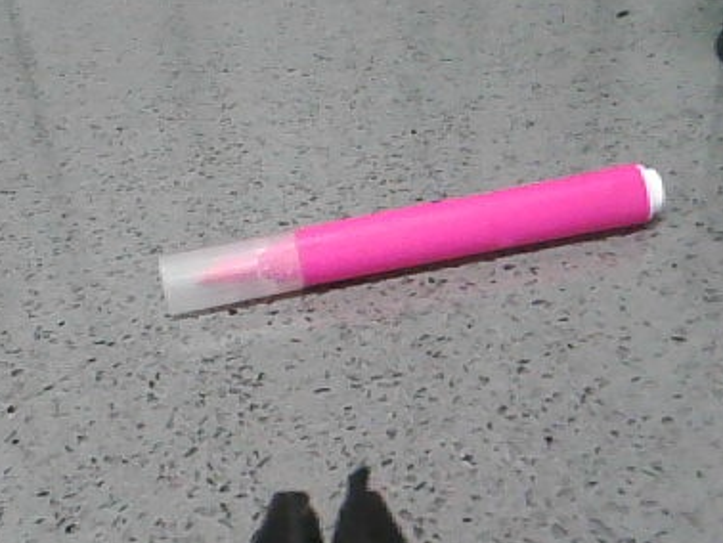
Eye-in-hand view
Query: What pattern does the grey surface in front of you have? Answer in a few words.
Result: Dark speckles
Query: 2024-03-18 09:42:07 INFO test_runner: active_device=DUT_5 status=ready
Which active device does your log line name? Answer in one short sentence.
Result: The active device is DUT_5.
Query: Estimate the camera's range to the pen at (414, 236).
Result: Approx. 235 millimeters
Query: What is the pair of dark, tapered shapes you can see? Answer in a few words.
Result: Your gripper's fingertips
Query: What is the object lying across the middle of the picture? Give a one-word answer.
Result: Marker
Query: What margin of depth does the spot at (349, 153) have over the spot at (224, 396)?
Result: Approx. 95 millimeters
